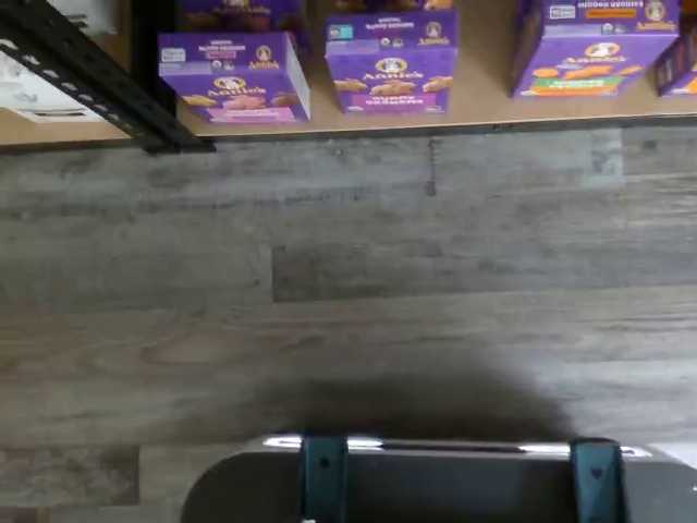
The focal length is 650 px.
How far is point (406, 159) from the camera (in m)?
0.953
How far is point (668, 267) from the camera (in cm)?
90.9
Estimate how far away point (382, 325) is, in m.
0.932
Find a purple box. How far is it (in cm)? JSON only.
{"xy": [390, 60], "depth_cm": 70.7}
